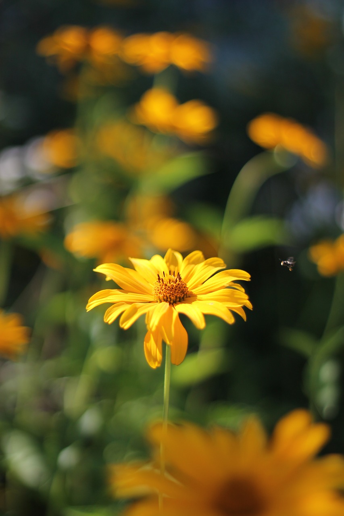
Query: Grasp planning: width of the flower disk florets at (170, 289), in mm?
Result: About 16 millimetres
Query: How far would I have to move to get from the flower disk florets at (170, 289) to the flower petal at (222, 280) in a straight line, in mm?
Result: About 24 millimetres
